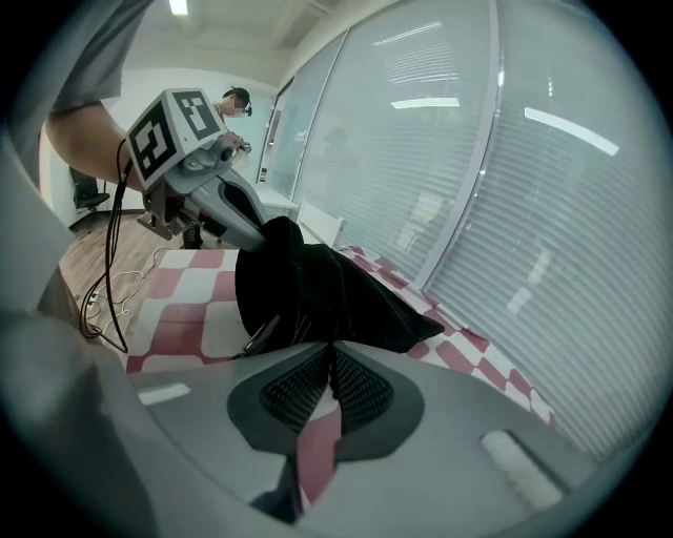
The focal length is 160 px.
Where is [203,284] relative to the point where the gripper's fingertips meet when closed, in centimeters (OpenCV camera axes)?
(-21.3, -2.3, 11.2)

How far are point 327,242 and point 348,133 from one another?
1.884ft

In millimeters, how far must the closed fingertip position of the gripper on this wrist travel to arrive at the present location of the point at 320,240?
576

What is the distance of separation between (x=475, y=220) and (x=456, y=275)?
158mm

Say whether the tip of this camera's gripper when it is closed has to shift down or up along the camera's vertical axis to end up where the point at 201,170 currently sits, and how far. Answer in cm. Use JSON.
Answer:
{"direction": "up", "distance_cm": 14.7}

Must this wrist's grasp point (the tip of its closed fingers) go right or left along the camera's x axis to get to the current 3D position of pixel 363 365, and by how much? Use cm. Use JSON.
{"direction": "right", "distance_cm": 2.1}

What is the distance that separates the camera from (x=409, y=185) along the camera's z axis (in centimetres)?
46.7

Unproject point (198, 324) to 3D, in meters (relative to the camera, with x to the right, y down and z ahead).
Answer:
(-0.176, 0.074, 0.159)

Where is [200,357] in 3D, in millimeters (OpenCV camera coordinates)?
(-148, 100, 128)

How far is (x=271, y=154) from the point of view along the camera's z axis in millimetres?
1678

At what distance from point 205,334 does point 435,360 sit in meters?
0.34

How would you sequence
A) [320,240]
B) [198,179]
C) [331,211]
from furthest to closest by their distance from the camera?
1. [331,211]
2. [320,240]
3. [198,179]

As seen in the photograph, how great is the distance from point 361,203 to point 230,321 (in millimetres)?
620

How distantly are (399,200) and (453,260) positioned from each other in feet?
0.88

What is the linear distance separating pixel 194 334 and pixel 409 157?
2.259ft

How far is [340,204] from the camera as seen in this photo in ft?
2.43

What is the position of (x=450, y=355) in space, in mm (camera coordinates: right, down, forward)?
(216, 169, 238)

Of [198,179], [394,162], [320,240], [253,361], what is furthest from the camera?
[320,240]

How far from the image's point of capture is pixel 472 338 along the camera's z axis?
295 mm

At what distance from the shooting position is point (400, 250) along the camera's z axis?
519mm

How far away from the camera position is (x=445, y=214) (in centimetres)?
39.0

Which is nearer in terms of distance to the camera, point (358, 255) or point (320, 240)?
point (358, 255)

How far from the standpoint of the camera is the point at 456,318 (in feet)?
1.12

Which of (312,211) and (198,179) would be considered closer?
(198,179)

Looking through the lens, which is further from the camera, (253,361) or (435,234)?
(435,234)

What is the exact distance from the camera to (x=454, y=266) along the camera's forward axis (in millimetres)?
381

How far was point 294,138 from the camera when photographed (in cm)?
113.7
